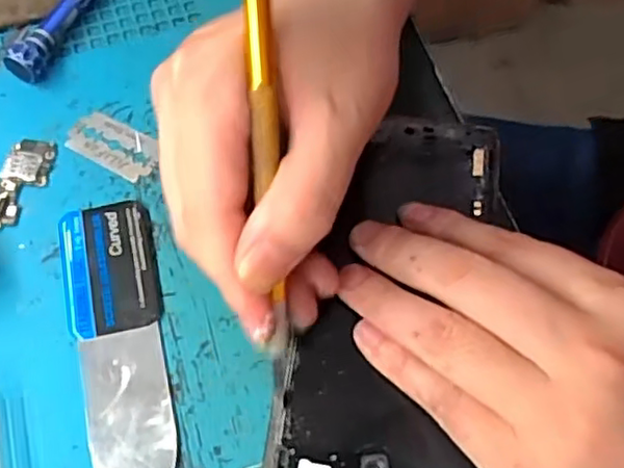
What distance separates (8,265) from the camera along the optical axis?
0.260 meters

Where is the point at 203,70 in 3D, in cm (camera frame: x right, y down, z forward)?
(-3.2, -4.8, 20.0)

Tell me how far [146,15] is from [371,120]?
159 mm

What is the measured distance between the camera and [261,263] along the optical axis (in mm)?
205

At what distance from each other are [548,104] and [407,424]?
129.1 centimetres

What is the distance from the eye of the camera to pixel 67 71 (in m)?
0.304

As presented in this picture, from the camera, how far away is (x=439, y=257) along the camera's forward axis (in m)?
0.227

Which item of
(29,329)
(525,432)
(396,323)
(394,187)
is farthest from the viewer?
(394,187)

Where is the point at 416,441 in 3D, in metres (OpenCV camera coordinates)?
(0.035, 0.070, 0.232)

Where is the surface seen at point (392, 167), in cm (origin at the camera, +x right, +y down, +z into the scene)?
(3.3, -2.7, 28.1)

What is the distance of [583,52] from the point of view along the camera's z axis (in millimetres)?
1376

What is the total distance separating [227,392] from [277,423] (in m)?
0.023

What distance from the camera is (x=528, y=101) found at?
1.395 metres

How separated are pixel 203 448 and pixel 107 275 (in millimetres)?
76

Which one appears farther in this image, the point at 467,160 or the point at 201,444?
the point at 467,160

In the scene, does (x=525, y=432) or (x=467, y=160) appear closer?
(x=525, y=432)

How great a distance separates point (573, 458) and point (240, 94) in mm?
137

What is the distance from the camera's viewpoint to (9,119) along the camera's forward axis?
29.1 centimetres

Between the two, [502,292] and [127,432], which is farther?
[127,432]

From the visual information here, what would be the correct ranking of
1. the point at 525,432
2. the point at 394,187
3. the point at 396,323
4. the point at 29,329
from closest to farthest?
the point at 525,432, the point at 396,323, the point at 29,329, the point at 394,187

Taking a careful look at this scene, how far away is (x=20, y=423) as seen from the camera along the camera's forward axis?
0.234 meters

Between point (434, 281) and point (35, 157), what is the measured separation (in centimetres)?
17.3

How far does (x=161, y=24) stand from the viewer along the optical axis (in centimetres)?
32.0
